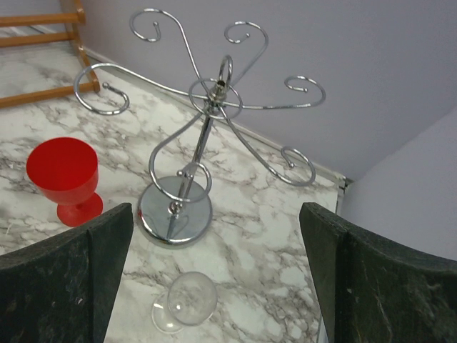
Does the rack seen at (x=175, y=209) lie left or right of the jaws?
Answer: Left for the rack seen at (x=175, y=209).
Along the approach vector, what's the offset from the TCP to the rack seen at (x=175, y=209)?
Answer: About 20.5 centimetres along the axis.
